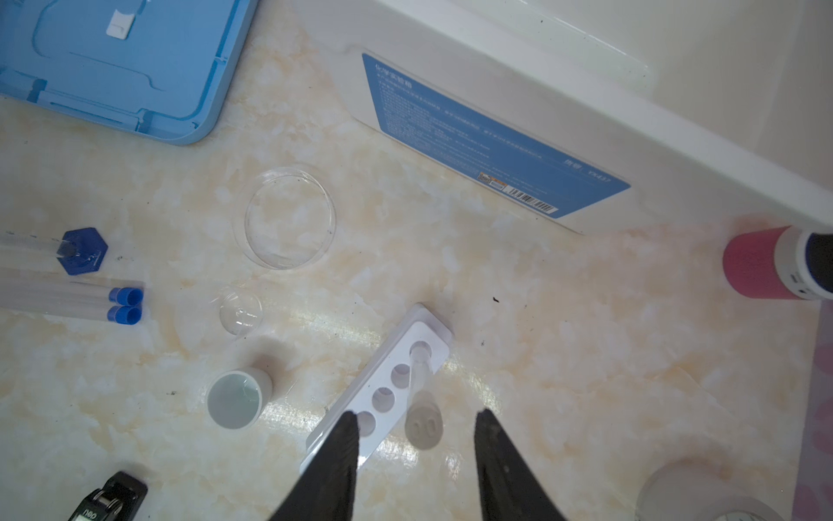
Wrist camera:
If the picture loses rows of pixels from its top, does the pale cap at x=423, y=426 outlast the small blue-based cylinder at x=81, y=250?

Yes

Which half of the frame is the better place to drop a tool that must not touch the small blue-based cylinder at x=81, y=250, left or right?

Right

In the camera image, does the small blue-based cylinder at x=81, y=250 fail to be on the gripper's right?

Yes

